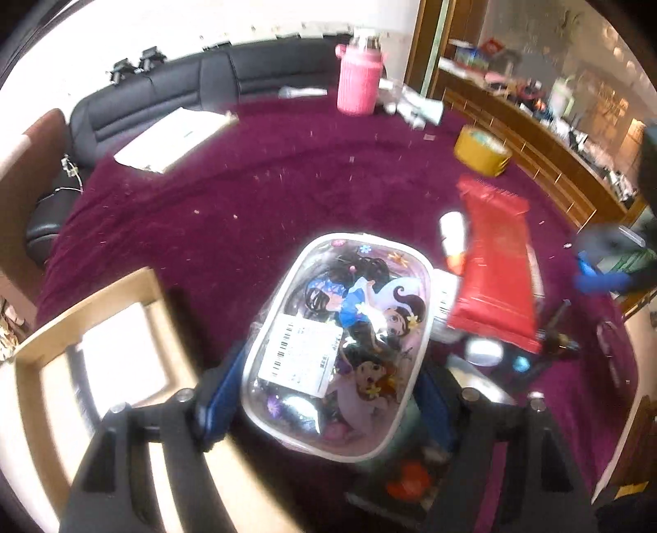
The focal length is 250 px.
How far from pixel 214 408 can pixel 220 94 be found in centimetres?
138.6

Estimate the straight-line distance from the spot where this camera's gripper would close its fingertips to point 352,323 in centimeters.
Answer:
3.4

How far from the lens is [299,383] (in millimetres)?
90

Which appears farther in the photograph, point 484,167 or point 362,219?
point 484,167

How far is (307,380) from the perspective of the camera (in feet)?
0.299

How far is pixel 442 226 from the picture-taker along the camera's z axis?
0.252 meters

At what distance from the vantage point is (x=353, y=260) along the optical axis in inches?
4.60

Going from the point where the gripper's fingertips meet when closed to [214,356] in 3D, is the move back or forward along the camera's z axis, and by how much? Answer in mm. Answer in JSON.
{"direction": "forward", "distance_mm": 43}

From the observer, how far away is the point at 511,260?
6.55 inches

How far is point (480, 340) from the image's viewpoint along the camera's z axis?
0.171 m

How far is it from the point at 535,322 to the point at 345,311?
16.0 cm

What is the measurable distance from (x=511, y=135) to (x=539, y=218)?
779mm

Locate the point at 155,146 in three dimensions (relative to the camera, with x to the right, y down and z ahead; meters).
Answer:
(-0.303, -0.229, 0.323)

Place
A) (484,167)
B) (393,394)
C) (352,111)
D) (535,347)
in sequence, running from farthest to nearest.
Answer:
(352,111) → (484,167) → (535,347) → (393,394)

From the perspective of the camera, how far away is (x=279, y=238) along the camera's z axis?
24.2cm

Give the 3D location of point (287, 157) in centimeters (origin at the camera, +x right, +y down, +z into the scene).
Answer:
(-5.6, -16.7, 32.3)

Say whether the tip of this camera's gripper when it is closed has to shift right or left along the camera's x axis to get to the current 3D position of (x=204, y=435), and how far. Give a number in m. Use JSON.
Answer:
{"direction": "left", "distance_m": 0.038}

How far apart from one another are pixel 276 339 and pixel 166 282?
168 millimetres

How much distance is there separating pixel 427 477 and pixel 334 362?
0.138m

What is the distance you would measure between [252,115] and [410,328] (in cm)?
49.3

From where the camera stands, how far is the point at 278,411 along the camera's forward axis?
0.088 metres

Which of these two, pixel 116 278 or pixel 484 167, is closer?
pixel 116 278

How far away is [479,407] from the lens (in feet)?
0.207

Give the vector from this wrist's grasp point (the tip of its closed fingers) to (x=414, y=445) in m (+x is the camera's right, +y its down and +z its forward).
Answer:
(0.063, 0.088, 0.015)

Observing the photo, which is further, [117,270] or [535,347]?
[117,270]

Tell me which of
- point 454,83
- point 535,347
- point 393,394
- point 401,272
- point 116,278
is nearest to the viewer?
point 393,394

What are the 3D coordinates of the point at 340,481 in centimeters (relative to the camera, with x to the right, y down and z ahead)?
(0.9, 14.1, 13.2)
